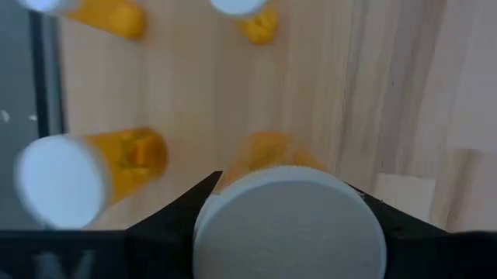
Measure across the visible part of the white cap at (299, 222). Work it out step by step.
True size ≈ 4.3 cm
Endpoints: (196, 222), (378, 222)
Size in the image = 378 - 196 = 182 px
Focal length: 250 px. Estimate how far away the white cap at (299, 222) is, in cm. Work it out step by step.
Distance from the camera = focal length · true size / size in the image = 250 · 4.3 / 182 = 5.9 cm
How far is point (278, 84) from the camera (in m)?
0.160
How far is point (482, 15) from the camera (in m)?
0.138
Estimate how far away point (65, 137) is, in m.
0.111
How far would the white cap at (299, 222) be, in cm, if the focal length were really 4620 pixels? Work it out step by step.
Distance from the camera = focal length · true size / size in the image = 4620 · 4.3 / 182 = 109.2 cm
